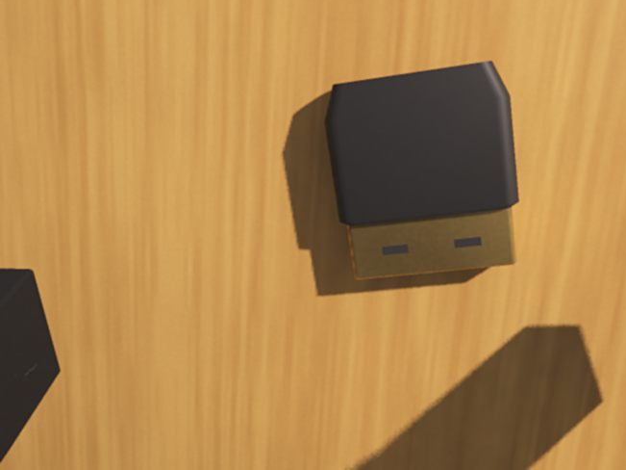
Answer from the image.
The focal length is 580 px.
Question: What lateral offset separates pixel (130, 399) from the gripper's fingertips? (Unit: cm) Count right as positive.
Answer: -5

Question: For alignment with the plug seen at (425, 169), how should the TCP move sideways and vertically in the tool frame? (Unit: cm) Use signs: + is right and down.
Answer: 1, -2

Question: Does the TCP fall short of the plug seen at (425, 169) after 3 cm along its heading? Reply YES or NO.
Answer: NO

